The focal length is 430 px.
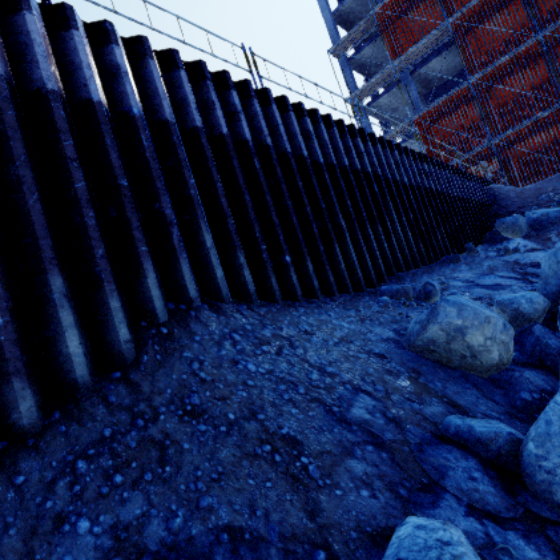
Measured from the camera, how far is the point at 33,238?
413cm

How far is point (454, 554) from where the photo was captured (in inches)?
75.6

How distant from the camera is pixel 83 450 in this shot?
10.9 ft

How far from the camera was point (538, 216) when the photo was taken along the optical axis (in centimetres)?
1480

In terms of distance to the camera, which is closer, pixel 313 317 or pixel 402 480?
pixel 402 480

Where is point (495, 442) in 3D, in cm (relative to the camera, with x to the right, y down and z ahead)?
(192, 145, 358)

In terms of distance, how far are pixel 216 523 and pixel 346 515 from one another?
3.07ft

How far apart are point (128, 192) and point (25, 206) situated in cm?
114

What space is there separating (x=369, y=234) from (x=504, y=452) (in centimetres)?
608

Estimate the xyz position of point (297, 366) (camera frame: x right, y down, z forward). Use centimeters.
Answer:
(19, 94, 449)

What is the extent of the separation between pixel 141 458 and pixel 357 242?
6.37m

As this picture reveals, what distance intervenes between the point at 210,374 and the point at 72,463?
4.66ft

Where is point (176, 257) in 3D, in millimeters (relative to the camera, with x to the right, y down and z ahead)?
(-1239, -247, 5230)

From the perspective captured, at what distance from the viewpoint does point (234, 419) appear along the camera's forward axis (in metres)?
3.70

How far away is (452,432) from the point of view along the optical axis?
381 centimetres

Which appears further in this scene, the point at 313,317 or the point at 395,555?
the point at 313,317

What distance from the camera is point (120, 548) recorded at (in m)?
2.65

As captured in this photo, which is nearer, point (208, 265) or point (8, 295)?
point (8, 295)

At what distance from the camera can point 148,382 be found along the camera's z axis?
405 centimetres

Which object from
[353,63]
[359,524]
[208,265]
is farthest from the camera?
[353,63]

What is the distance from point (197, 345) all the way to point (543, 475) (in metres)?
3.41

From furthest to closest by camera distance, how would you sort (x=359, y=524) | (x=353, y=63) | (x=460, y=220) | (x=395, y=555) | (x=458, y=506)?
(x=353, y=63), (x=460, y=220), (x=458, y=506), (x=359, y=524), (x=395, y=555)

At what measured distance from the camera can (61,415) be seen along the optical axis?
364 cm
